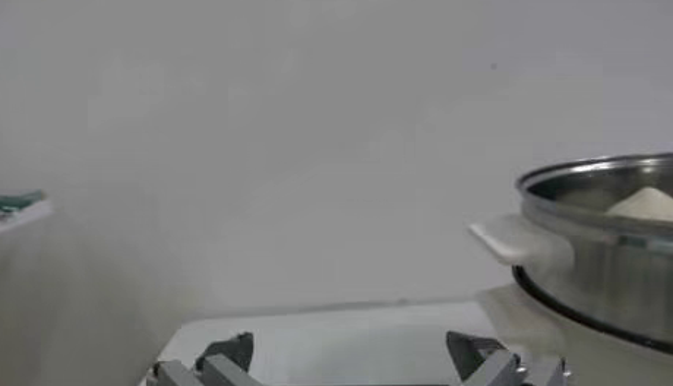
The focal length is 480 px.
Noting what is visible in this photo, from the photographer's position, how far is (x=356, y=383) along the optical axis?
0.51m

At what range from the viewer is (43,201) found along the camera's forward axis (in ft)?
1.86

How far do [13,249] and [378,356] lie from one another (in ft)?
1.83

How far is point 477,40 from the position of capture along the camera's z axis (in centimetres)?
63.0

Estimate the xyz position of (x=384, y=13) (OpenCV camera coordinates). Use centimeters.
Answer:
(6.0, -22.5, 62.6)

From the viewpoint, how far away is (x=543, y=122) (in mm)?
649

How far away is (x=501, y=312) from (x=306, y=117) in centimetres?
38.9

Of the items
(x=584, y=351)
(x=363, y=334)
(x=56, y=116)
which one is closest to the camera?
(x=584, y=351)

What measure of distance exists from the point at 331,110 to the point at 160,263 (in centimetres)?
33.3

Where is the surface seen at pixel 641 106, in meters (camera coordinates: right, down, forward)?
(0.400, -0.113, 0.643)

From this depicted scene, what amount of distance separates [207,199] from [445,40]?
15.09 inches

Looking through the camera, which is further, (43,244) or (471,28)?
(43,244)

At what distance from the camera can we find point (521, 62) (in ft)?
2.08

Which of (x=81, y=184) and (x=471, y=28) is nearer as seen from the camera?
(x=471, y=28)

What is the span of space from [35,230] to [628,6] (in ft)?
2.81

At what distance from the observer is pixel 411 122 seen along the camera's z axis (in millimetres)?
651

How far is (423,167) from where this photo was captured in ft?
2.17

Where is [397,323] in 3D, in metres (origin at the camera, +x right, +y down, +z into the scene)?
(0.081, 0.175, 0.633)

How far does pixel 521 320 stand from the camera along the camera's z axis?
33.1 cm

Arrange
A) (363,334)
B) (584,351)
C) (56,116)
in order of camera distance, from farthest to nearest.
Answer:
1. (56,116)
2. (363,334)
3. (584,351)

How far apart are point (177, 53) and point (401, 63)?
0.962 ft

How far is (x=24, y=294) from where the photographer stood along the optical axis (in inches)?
27.90
